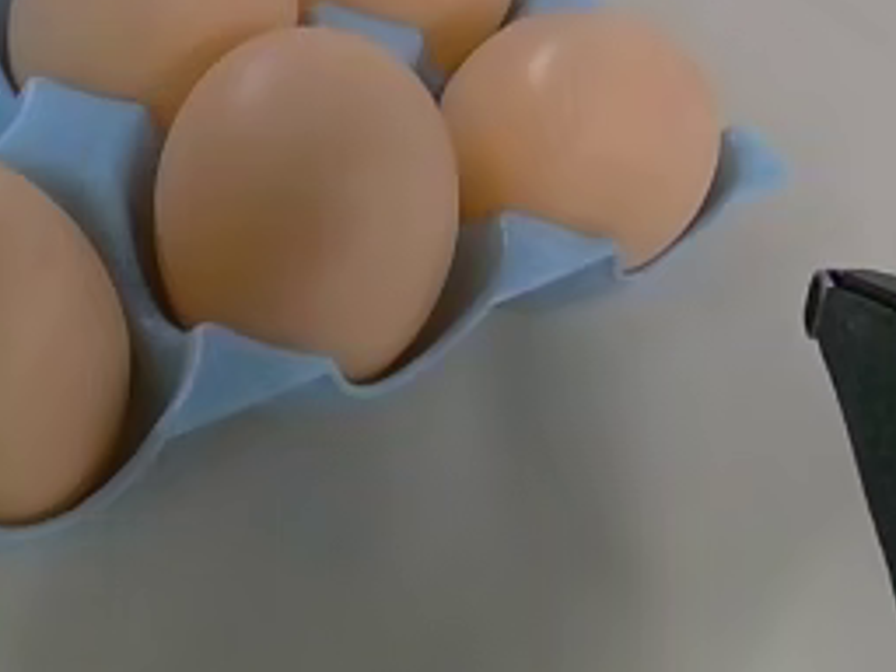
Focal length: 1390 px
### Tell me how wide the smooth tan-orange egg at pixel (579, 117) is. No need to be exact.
~4 cm.

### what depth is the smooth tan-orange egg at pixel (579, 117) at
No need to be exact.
~20 cm.

